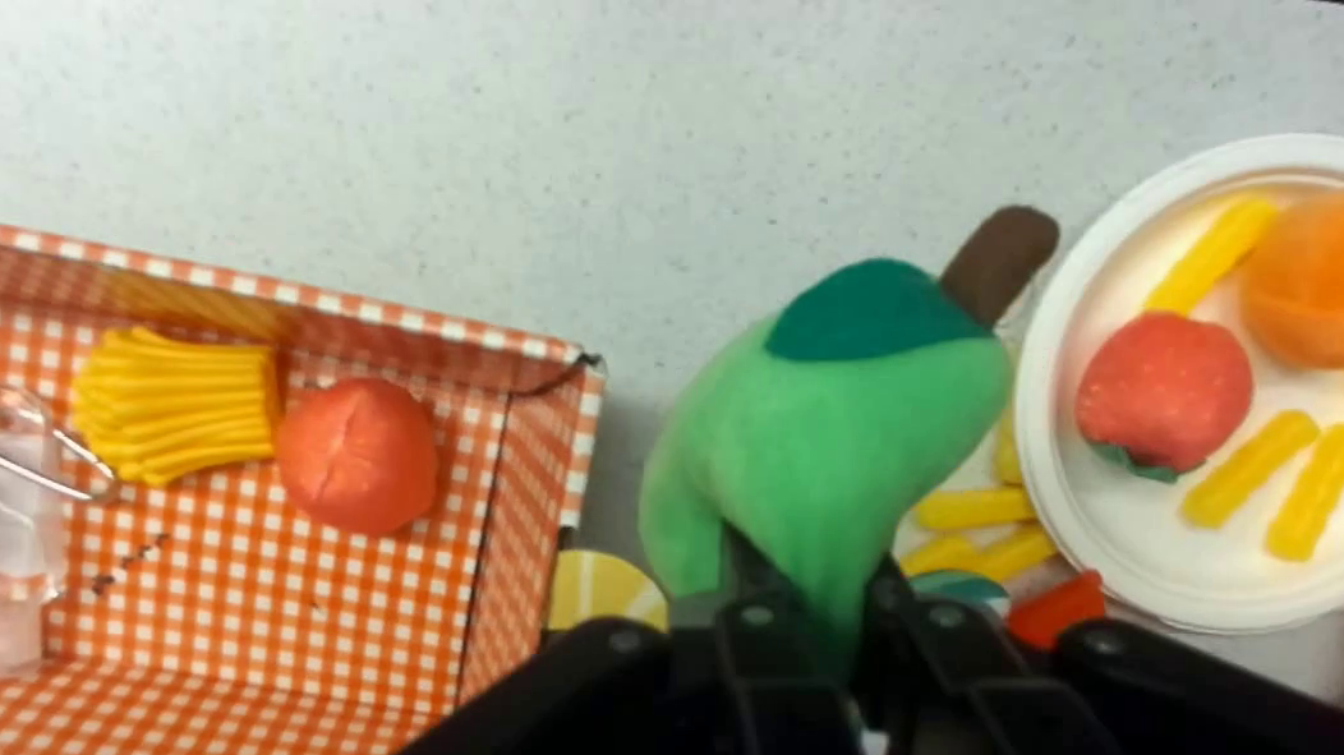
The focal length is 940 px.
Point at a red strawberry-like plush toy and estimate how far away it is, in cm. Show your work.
Pixel: (1167, 387)
Endpoints: (1109, 338), (1218, 447)
Apparent span = sqrt((1218 - 1109)^2 + (447 - 338)^2) = 154 px
Physical span ≈ 4.8 cm
Distance = focal length * physical span / apparent span = 940 * 4.8 / 154 = 29.3 cm
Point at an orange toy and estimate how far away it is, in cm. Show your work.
Pixel: (1336, 270)
Endpoints: (1335, 190), (1335, 367)
Apparent span = 367 - 190 = 177 px
Physical span ≈ 5.6 cm
Distance = focal length * physical span / apparent span = 940 * 5.6 / 177 = 29.7 cm
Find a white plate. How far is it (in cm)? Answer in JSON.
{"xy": [1201, 576], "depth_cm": 35.0}
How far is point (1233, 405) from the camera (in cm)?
29.9
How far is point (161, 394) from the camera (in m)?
0.304
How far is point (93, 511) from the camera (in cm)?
33.6
